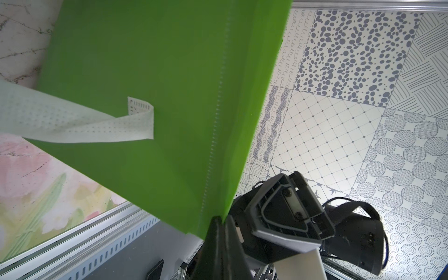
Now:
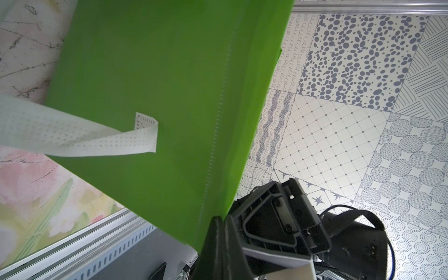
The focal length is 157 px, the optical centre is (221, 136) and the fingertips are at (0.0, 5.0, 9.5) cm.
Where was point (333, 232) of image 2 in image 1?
[335, 221]
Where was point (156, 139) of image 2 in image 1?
[153, 125]
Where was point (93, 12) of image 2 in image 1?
out of view
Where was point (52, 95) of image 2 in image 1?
[42, 82]
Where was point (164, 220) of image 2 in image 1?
[165, 210]
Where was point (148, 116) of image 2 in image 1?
[141, 100]
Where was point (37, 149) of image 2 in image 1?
[29, 135]
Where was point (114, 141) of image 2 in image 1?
[107, 127]
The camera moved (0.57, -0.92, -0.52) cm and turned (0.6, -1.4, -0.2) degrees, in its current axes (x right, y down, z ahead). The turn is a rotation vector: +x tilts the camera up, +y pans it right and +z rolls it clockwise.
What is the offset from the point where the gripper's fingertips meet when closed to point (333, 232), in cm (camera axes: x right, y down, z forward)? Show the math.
Same point in image 1: (335, 221)
Lens distortion: small
Corrected for the turn = (335, 221) rotated by (-0.6, 1.4, 0.2) degrees = (341, 225)
Disparity in x = 341 - 333 = 8 px, too small to triangulate
Depth ≈ 18.4 cm
Right of the camera ≈ 13.2 cm
Down from the camera ≈ 10.6 cm
Offset = (right, down, depth) - fingertips = (13.2, 10.6, 18.4) - (0.0, 5.0, 9.5) = (13.2, 5.6, 8.9) cm
Between the fingers? no
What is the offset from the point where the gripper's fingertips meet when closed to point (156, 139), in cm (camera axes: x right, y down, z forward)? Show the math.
Same point in image 1: (153, 125)
Lens distortion: small
Corrected for the turn = (153, 125) rotated by (-0.6, 1.4, 0.2) degrees = (158, 127)
Disparity in y = 127 - 139 = -12 px
Pixels from centre = 127 - 136 = -9 px
Depth = (focal length * move down - pixels from centre * move ahead) / disparity = (157 * (-0.92) - (-9) * (-0.52)) / (-12) = (-144.44 - 4.68) / (-12) = -149.12 / (-12) = 12.4 cm
Right of the camera = (x - centre x) * depth / focal length = (156 - 221) * 12.4 / 157 = -5.1 cm
Down from the camera = (y - centre y) * depth / focal length = (139 - 136) * 12.4 / 157 = 0.2 cm
Offset = (right, down, depth) - fingertips = (-5.1, 0.2, 12.4) - (0.0, 5.0, 9.5) = (-5.1, -4.8, 2.9) cm
Between the fingers? no
